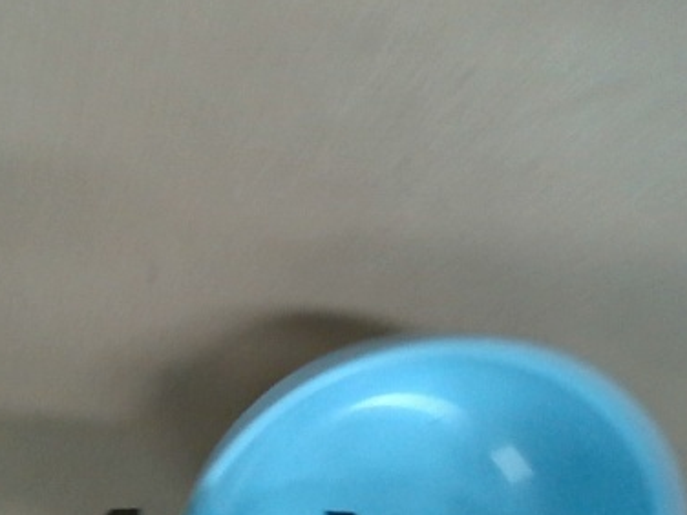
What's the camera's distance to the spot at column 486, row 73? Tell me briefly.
Depth: 208 mm.
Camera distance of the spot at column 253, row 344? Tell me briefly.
About 207 mm from the camera.
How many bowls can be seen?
There is one bowl, partly cut off by the edge of the photo.
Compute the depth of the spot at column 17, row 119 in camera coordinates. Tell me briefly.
Approximately 183 mm.
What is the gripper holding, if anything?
Can't tell; only small dark tips show at the bottom edge
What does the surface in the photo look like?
It is a plain, greyish-beige surface with some soft shadows on it.
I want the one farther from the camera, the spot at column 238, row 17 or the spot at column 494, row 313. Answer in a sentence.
The spot at column 494, row 313 is the farther one.
